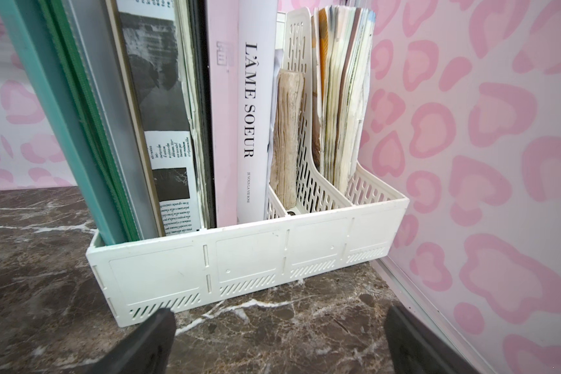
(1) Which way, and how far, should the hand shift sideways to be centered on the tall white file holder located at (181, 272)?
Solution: Roughly 0.088 metres left.
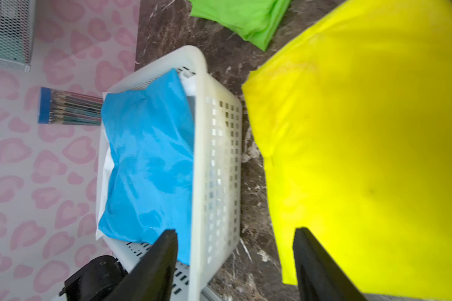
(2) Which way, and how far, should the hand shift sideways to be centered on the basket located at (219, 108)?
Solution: Roughly 0.016 metres left.
